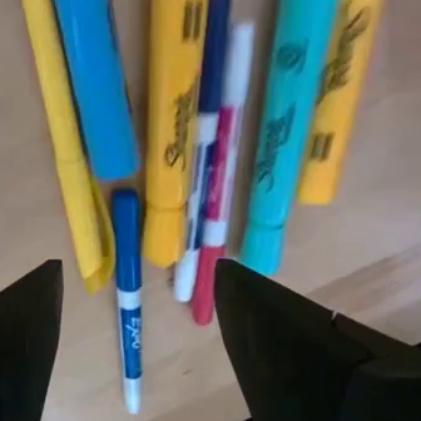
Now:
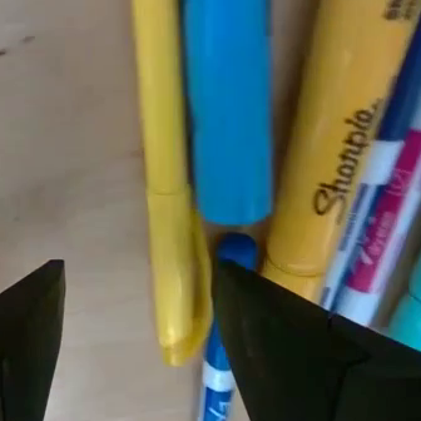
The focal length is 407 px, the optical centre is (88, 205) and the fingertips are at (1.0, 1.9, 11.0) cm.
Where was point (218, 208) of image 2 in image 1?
[106, 168]
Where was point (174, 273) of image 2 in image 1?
[85, 222]
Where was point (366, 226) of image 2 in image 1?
[207, 174]
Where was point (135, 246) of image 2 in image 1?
[54, 206]
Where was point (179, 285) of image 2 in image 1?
[90, 231]
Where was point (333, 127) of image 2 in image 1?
[168, 107]
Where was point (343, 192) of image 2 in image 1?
[182, 149]
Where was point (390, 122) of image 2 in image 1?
[206, 102]
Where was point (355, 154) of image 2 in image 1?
[184, 124]
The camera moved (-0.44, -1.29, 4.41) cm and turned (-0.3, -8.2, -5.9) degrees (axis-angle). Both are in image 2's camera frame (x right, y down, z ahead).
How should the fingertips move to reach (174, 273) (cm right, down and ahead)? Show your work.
Match in image 1: (85, 222)
Lens distortion: small
With the camera's turn undone = (85, 222) rotated by (0.3, 8.2, 5.9) degrees = (142, 223)
Disparity in y = 223 - 273 = -50 px
Pixels from centre = 223 - 205 = 18 px
Depth = (focal length * move down - pixels from centre * move ahead) / disparity = (407 * (-1.29) - 18 * 4.41) / (-50) = (-525.03 - 79.38) / (-50) = -604.41 / (-50) = 12.1 cm
Right of the camera = (x - centre x) * depth / focal length = (174 - 88) * 12.1 / 407 = 2.6 cm
Down from the camera = (y - centre y) * depth / focal length = (273 - 205) * 12.1 / 407 = 2.0 cm
From the fingertips = (right, down, depth) - fingertips = (2.6, 2.0, 12.1) - (1.0, 1.9, 11.0) = (1.6, 0.1, 1.1) cm
Would closing now pinch that exact spot? maybe
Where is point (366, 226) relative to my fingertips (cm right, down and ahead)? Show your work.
Match in image 1: (207, 174)
Lens distortion: small
With the camera's turn undone = (207, 174) rotated by (0.3, 8.2, 5.9) degrees = (276, 186)
Disparity in x = 276 - 366 = -90 px
Pixels from centre = 276 - 88 = 188 px
Depth = (focal length * move right - pixels from centre * move ahead) / disparity = (407 * (-0.44) - 188 * 4.41) / (-90) = (-179.08 - 829.08) / (-90) = -1008.16 / (-90) = 11.2 cm
Right of the camera = (x - centre x) * depth / focal length = (366 - 88) * 11.2 / 407 = 7.7 cm
Down from the camera = (y - centre y) * depth / focal length = (226 - 205) * 11.2 / 407 = 0.6 cm
From the fingertips = (right, down, depth) - fingertips = (7.7, 0.6, 11.2) - (1.0, 1.9, 11.0) = (6.7, -1.3, 0.2) cm
Would closing now pinch that exact spot? no
